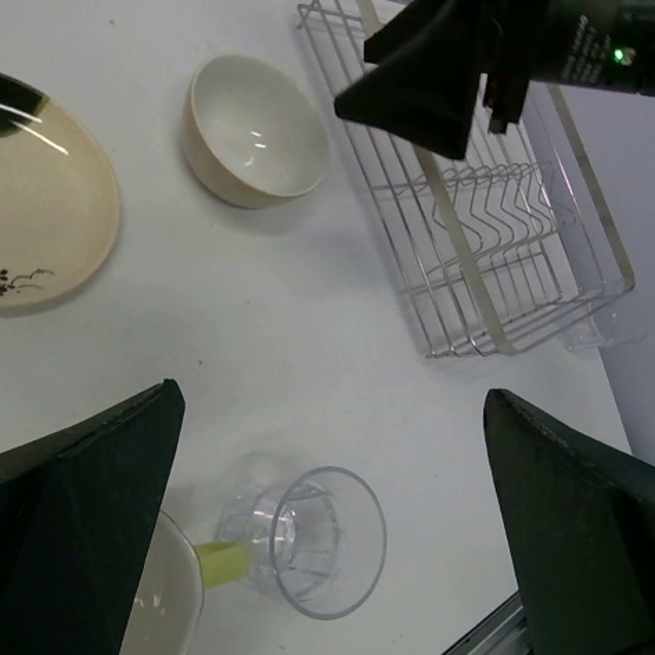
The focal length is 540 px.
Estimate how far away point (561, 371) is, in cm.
69.5
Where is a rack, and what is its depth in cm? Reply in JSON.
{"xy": [535, 263], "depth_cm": 72.0}
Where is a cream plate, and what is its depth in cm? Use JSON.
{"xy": [14, 187], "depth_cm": 33.4}
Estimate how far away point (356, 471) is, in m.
0.447
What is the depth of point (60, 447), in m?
0.096
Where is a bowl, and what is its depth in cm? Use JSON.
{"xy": [254, 136], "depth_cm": 47.1}
